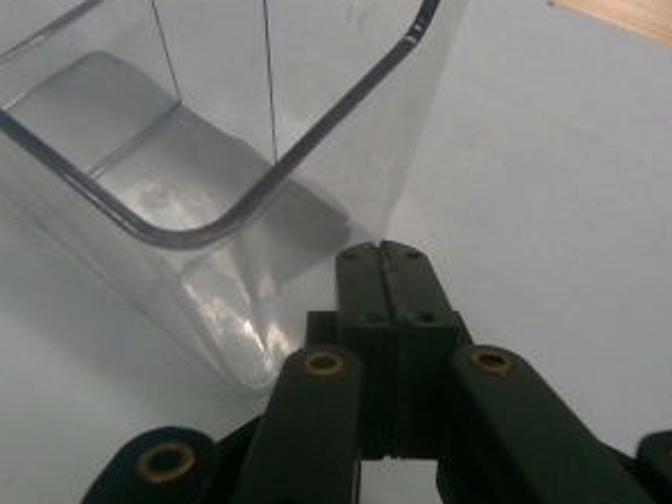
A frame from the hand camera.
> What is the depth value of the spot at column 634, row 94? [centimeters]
The camera is 18.3 cm from the spot at column 634, row 94.
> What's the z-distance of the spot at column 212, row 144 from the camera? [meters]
0.164 m or so.
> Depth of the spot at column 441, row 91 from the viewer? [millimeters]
Depth: 177 mm.
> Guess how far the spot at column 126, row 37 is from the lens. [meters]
0.181 m.
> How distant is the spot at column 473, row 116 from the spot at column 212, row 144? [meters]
The distance is about 0.091 m.
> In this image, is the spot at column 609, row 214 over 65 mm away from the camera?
yes
